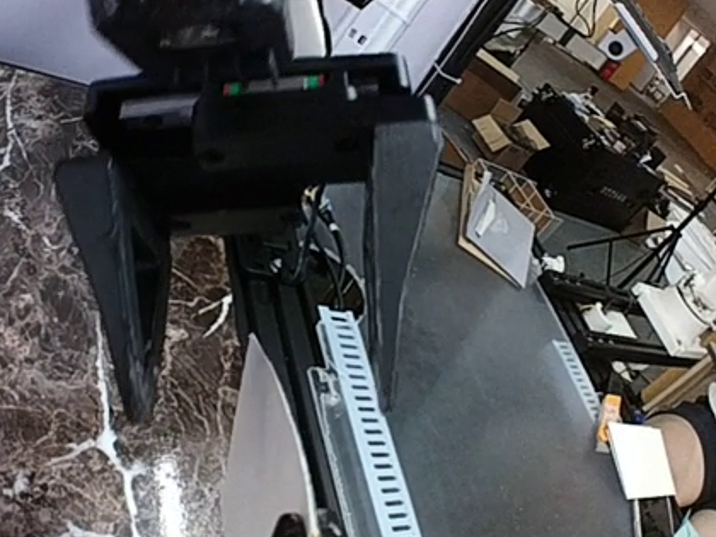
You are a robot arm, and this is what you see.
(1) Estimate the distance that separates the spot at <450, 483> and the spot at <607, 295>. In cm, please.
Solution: It's about 56.7 centimetres.
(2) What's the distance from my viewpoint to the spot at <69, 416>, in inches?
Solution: Approximately 13.5 inches.
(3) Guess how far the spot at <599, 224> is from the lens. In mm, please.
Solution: Looks like 3764 millimetres.
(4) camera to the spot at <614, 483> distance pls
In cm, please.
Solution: Around 61.8 centimetres.
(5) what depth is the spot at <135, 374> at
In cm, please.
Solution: It's about 15.3 centimetres away.
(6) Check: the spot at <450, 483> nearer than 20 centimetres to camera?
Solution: No.
